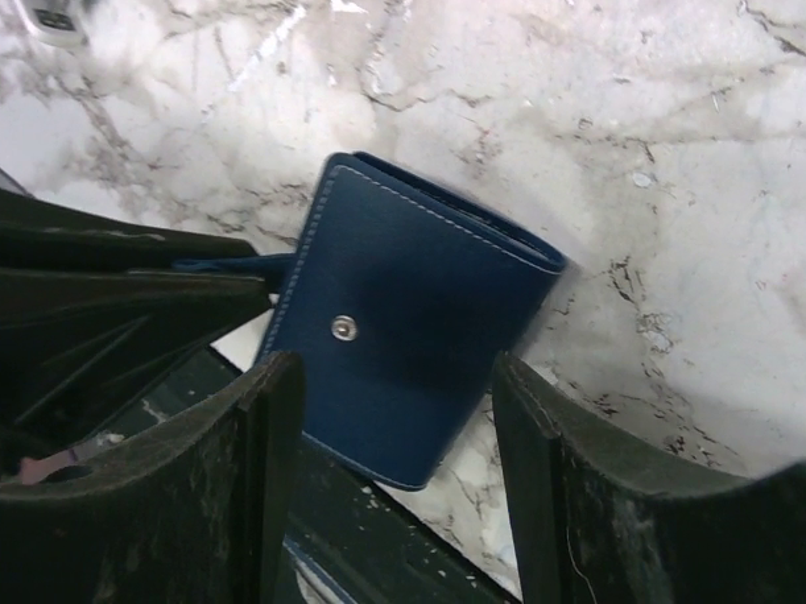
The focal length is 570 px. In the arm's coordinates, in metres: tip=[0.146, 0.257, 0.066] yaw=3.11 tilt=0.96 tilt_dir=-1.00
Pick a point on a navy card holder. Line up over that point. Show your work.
Navy card holder: at (422, 277)
Where the gripper would land: (467, 341)
Offset right in the picture ≈ -0.010 m
Offset up in the picture ≈ 0.020 m
Picture right, in the arm's axes = (cos(yaw), sin(yaw)) = (cos(3.11), sin(3.11)) = (-1.000, 0.032)
Picture up, in the arm's axes = (-sin(yaw), cos(yaw)) = (-0.032, -1.000)
Move = offset right * picture right + offset up * picture up = -0.010 * (-1.000, 0.032) + 0.020 * (-0.032, -1.000) = (0.009, -0.020) m
Goal = tip + move = (0.146, 0.257) + (0.009, -0.020) = (0.155, 0.237) m
Length of the move = sqrt(0.009^2 + (-0.020)^2) = 0.022 m
Lined up before moving (within 0.02 m)? 0.022 >= 0.02, so no
